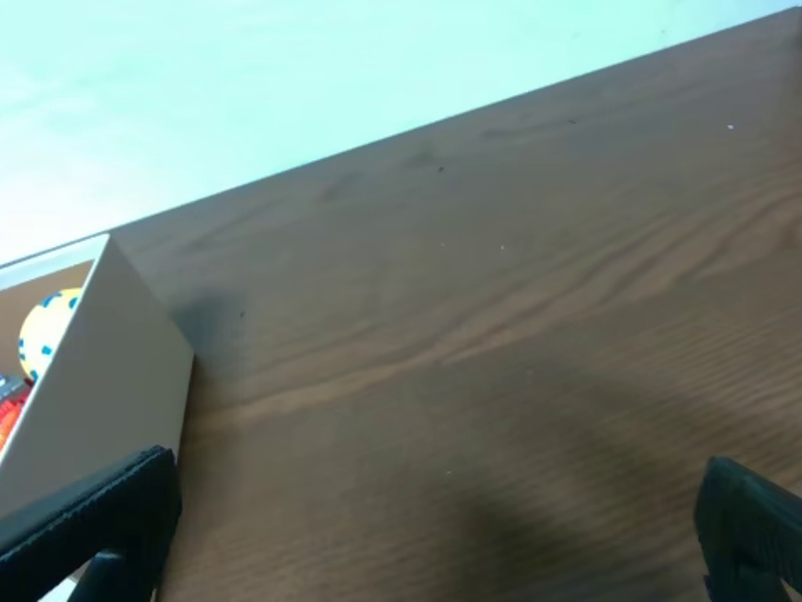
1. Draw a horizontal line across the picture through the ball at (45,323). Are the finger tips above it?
no
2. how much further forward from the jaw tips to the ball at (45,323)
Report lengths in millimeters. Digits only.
182
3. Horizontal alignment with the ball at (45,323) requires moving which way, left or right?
left
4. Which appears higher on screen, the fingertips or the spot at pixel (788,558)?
the fingertips
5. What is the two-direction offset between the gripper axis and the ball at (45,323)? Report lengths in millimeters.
206 to the left and 60 down
